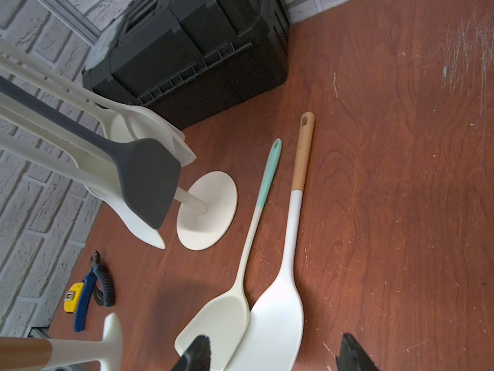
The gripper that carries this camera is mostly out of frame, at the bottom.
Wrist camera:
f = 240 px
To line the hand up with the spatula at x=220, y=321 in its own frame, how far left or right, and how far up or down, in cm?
7.1 cm left, 16.7 cm down

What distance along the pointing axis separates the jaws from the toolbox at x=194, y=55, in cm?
38.8 cm

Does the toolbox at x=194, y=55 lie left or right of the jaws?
left

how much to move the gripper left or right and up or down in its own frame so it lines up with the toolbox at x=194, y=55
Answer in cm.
13.2 cm left, 12.3 cm up

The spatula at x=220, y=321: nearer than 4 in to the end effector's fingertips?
no

